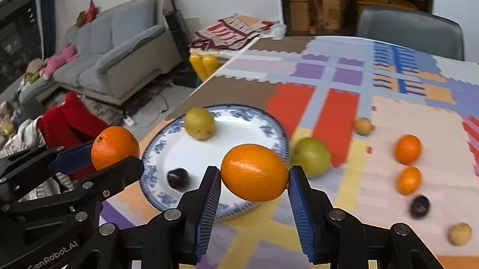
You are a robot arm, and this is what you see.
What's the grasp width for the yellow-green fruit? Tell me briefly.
4.8 cm, roughly.
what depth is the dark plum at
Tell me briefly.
The camera is 25.9 cm from the dark plum.
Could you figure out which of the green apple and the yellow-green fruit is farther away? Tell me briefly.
It would be the yellow-green fruit.
